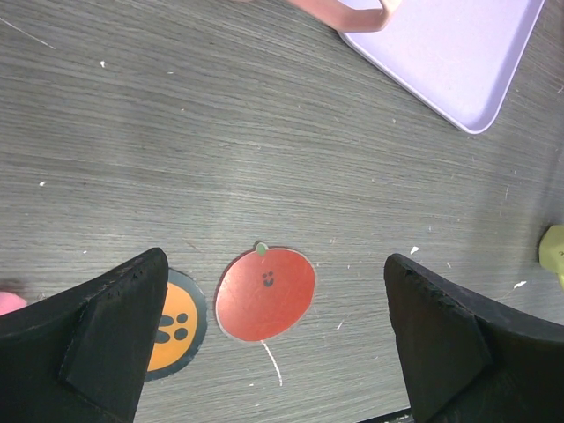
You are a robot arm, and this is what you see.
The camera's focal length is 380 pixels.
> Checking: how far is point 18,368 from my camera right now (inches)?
2.5 inches.
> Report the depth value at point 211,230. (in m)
0.262 metres.
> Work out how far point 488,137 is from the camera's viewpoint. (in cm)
39.4 centimetres.
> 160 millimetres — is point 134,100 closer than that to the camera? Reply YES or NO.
NO.
